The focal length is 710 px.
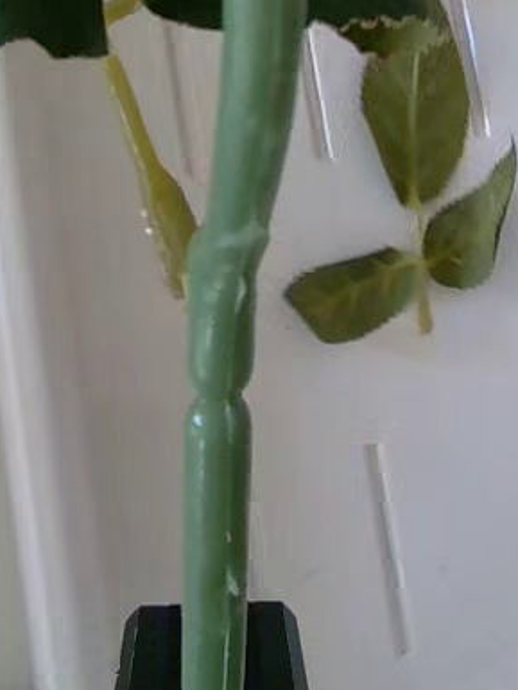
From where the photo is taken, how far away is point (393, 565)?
0.824 ft

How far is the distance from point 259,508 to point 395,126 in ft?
0.453

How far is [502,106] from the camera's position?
9.78 inches

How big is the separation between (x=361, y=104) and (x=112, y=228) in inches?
3.79

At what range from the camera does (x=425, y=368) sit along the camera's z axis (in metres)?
0.250

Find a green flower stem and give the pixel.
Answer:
(224, 235)

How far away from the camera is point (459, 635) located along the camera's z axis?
256 millimetres

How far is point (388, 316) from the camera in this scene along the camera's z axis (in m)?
0.245

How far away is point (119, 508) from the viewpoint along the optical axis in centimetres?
23.5

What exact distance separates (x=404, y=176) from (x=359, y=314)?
0.165 ft

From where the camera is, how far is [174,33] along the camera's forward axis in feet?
0.756

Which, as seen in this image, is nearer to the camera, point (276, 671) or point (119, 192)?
point (276, 671)

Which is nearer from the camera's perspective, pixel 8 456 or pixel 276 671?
pixel 276 671

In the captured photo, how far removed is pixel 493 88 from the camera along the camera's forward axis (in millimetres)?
248

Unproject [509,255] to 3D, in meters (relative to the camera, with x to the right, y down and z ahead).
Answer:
(0.087, -0.032, 0.251)

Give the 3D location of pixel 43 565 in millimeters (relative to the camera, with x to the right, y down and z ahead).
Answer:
(-71, 73, 235)

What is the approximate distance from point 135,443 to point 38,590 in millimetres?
60
